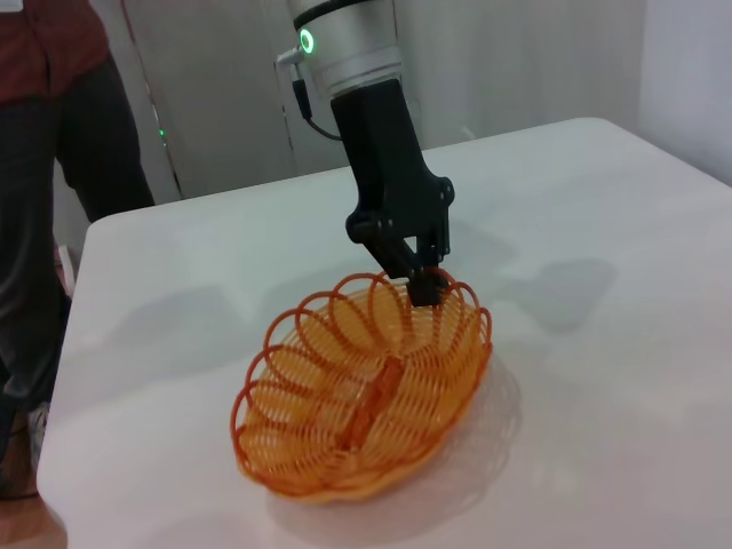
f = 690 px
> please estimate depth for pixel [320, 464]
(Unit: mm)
394
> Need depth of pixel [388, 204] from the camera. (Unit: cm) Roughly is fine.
42
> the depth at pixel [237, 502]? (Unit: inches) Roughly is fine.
16
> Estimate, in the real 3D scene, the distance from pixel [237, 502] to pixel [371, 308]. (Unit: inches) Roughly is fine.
6
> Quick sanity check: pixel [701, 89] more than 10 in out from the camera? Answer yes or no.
yes
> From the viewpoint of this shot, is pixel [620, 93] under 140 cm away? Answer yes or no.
yes
